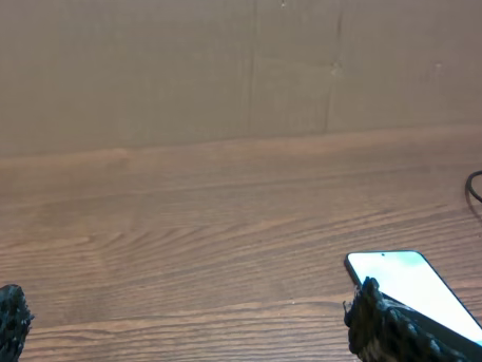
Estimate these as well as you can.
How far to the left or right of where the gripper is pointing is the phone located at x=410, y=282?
7.7 inches right.
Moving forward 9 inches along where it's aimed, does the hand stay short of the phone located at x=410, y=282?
Nope.
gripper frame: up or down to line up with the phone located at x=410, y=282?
Down.
